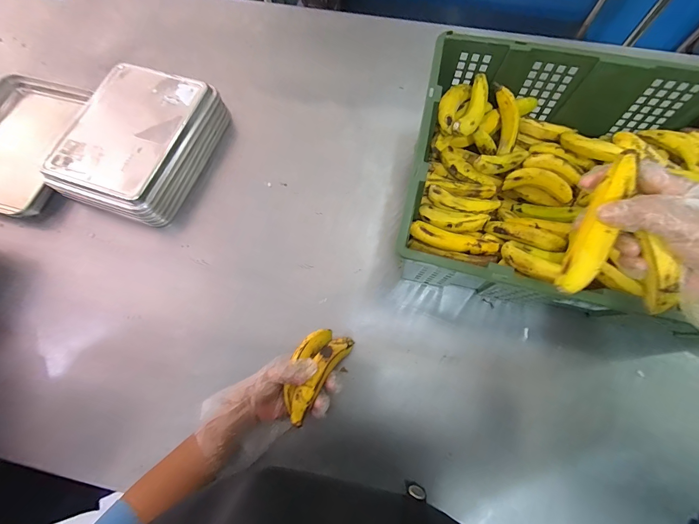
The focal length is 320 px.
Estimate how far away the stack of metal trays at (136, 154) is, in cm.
58.9
